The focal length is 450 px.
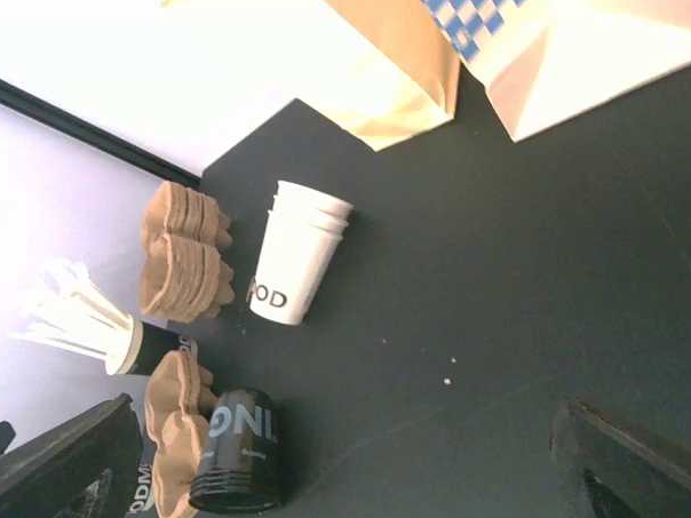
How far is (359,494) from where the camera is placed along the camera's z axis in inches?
14.99

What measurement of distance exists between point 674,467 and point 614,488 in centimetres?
1.7

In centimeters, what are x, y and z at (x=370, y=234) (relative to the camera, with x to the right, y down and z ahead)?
(2.6, -2.6, 48.7)

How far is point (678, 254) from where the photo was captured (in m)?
0.275

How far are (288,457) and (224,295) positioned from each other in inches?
10.53

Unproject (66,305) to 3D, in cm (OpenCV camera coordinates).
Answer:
(-37.9, 6.4, 59.3)

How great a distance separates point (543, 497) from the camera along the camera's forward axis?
0.921 ft

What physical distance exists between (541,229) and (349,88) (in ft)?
0.722

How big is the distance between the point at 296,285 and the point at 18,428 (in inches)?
21.96

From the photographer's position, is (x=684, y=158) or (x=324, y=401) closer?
(x=684, y=158)

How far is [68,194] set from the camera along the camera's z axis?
814 mm

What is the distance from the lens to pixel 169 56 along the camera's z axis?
68.4 cm

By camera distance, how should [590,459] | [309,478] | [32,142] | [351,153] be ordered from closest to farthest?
[590,459]
[309,478]
[351,153]
[32,142]

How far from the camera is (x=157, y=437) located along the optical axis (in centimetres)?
55.9

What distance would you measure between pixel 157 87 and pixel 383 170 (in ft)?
1.547

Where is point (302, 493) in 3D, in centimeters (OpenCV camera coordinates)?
(-4.2, 22.8, 42.9)

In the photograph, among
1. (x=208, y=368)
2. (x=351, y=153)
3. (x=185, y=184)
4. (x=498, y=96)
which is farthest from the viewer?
(x=185, y=184)

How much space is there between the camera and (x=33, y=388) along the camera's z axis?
70.4 centimetres

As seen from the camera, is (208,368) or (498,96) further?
(208,368)

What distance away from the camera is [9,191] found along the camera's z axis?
749mm

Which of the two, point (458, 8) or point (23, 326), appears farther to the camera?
point (23, 326)

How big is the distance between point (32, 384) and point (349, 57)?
0.711 metres

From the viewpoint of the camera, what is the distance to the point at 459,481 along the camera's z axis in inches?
12.72
